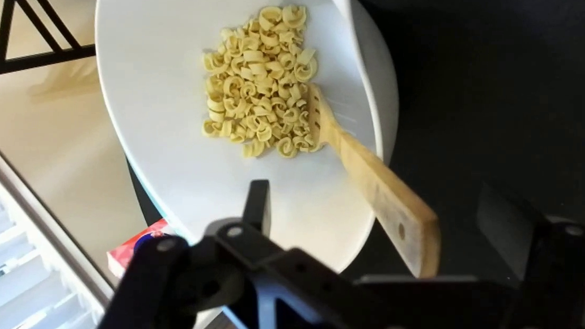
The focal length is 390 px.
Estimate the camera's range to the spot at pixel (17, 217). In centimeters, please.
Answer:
101.2 centimeters
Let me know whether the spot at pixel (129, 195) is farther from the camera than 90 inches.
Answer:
No
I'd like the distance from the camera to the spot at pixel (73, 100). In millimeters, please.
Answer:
1291 millimeters
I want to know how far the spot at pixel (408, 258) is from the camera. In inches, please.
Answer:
5.9 inches
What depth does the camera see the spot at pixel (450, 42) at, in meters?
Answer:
0.316 meters
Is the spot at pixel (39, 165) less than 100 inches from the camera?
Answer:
Yes
